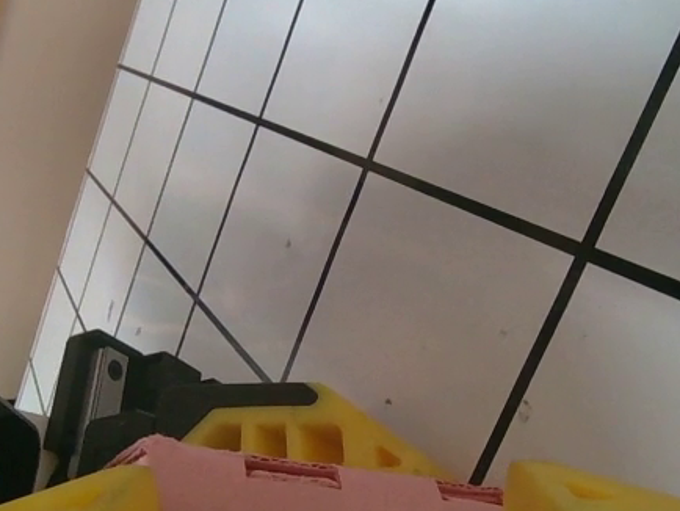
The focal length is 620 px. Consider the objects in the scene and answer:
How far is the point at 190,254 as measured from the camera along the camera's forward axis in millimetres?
351

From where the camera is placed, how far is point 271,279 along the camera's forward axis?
277 millimetres

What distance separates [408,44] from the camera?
0.235 metres

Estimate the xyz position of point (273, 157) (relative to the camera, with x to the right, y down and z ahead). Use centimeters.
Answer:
(-3.2, -4.7, 29.8)

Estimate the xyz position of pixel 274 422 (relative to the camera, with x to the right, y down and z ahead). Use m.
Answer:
(-0.016, 0.040, 0.147)

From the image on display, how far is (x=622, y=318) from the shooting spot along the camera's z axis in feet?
0.491

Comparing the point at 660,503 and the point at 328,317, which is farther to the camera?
the point at 328,317

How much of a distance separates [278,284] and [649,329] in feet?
0.529

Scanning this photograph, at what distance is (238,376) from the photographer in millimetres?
283

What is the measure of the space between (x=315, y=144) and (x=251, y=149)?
5.8 centimetres

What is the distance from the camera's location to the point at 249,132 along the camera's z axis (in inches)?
12.73

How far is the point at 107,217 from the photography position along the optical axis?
494 millimetres

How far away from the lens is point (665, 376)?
0.457 ft

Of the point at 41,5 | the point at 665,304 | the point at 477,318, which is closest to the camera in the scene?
the point at 665,304

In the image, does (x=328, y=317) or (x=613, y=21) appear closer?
(x=613, y=21)

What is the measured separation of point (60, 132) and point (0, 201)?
0.091m

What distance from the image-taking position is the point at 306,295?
25.4cm

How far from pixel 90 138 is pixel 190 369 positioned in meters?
0.493

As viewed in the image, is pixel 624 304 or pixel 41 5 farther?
pixel 41 5

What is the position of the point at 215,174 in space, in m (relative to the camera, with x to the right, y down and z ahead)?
(-0.070, -0.045, 0.346)

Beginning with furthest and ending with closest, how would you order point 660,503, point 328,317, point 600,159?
point 328,317 → point 600,159 → point 660,503

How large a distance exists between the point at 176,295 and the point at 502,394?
0.762ft

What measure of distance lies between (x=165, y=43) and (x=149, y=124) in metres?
0.064
